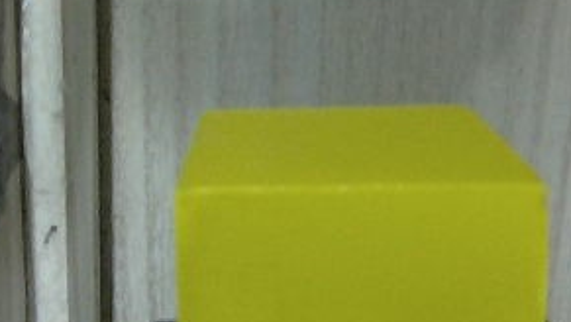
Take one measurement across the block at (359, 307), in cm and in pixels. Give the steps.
Physical size ≈ 5.3 cm
Endpoints: (177, 307), (546, 307)
Apparent size = 546 − 177 = 369 px
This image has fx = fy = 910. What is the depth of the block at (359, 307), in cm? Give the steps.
Distance from the camera = focal length × physical size ÷ apparent size = 910 × 5.3 ÷ 369 = 13.1 cm
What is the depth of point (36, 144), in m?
0.186
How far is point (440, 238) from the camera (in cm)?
13.0
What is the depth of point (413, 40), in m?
0.227
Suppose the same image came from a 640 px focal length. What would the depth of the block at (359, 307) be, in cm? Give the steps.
Distance from the camera = focal length × physical size ÷ apparent size = 640 × 5.3 ÷ 369 = 9.2 cm
